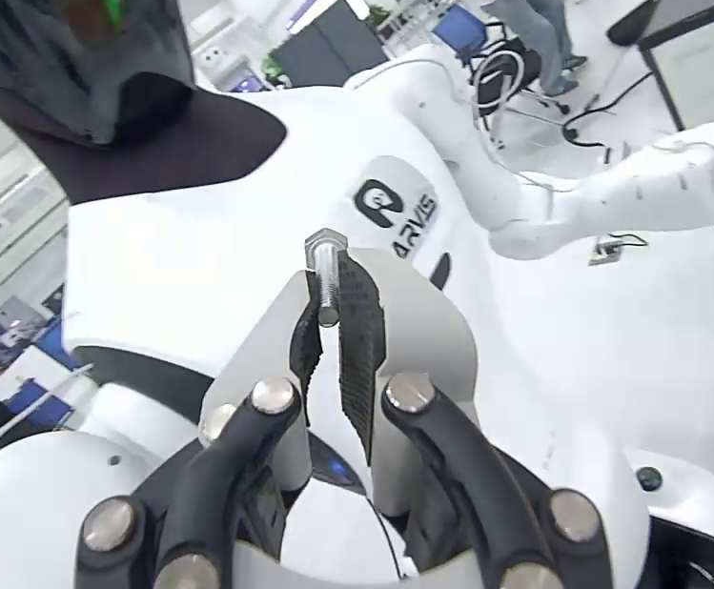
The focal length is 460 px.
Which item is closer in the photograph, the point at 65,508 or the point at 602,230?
the point at 65,508

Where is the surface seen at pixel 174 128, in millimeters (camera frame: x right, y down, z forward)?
(-129, -114, 313)

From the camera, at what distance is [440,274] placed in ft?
1.061

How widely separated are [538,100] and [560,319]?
1.735 metres

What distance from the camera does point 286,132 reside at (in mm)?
306

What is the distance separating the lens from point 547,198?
588mm

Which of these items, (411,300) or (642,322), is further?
(642,322)

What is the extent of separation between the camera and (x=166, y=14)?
0.924ft

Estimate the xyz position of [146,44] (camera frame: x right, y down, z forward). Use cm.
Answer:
(-13.3, -15.4, 27.8)

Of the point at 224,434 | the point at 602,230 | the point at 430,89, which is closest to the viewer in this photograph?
the point at 224,434

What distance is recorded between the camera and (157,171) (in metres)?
0.297

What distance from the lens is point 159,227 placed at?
0.278 m

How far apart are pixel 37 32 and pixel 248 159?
0.126 m

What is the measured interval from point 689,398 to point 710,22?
3.106 feet

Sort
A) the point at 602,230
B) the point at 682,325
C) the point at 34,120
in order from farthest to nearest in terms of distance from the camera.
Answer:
the point at 682,325
the point at 602,230
the point at 34,120

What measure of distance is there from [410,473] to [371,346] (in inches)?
1.21

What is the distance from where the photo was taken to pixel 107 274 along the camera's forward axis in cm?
27.6

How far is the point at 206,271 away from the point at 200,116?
0.124 meters

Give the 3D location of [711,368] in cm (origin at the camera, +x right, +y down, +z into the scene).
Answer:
(95.7, 20.5, 120.1)

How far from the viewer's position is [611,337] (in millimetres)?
1511

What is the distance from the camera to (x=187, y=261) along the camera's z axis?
0.268m

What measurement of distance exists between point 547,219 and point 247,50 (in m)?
5.523
